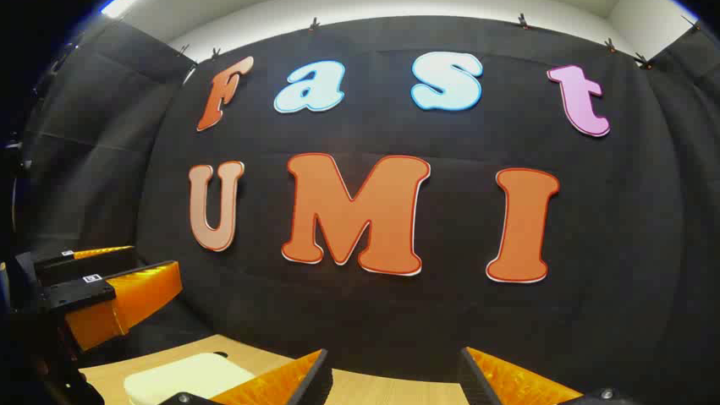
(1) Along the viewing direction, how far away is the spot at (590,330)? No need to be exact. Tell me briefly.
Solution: Around 0.41 meters.
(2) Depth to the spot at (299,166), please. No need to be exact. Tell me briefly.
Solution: The camera is 0.65 meters from the spot at (299,166).
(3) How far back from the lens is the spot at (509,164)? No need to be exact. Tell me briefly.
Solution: The spot at (509,164) sits about 0.52 meters away.
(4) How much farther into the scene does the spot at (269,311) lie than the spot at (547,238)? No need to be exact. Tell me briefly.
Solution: Depth difference is 0.18 meters.
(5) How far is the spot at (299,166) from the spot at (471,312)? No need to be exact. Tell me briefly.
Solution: 0.56 meters or so.
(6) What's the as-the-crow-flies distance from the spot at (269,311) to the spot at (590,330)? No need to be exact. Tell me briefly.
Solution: About 0.86 meters apart.
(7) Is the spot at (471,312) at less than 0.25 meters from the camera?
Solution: no
